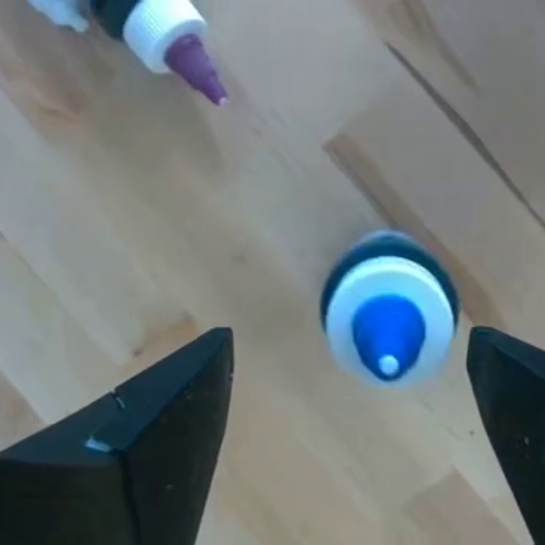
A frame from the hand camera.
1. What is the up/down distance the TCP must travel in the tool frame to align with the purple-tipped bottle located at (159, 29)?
Should be 2.9 in up.
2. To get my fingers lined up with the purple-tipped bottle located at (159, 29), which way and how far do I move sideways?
2.5 in left, more or less.
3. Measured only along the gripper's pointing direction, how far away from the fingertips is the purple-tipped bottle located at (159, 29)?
That'd be 3.6 in.
